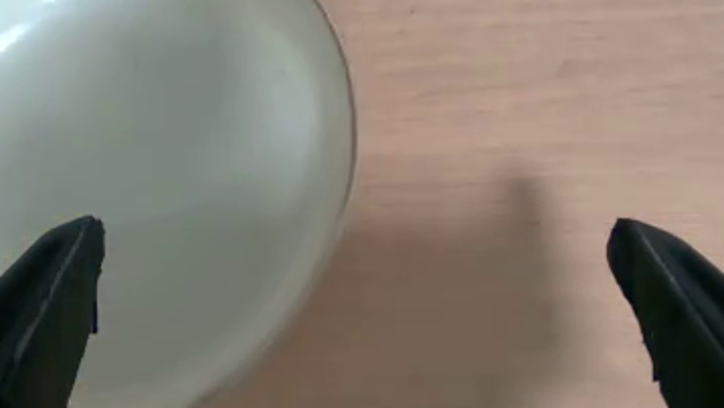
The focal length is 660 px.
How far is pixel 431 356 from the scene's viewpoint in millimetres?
148

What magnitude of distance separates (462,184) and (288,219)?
4.4cm

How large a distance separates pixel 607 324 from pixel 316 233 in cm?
7.0

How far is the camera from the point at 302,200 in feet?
0.55

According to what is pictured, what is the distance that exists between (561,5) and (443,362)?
106 millimetres

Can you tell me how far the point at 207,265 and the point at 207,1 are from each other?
0.09 meters

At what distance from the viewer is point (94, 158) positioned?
17.7 centimetres

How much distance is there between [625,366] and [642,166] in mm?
50

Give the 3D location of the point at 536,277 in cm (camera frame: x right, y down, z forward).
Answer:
(4.0, 1.7, 15.5)

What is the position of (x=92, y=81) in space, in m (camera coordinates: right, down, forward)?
(-0.078, -0.035, 0.189)

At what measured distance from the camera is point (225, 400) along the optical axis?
146 mm

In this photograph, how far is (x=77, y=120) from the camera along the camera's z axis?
183mm

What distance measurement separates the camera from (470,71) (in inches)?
7.14

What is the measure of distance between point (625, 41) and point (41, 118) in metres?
0.16

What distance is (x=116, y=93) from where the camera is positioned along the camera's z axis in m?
0.19

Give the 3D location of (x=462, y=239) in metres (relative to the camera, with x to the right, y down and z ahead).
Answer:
(0.024, 0.009, 0.160)

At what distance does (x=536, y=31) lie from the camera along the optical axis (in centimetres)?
18.6

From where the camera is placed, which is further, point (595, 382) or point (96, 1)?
point (96, 1)

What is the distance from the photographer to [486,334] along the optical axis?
0.15 m
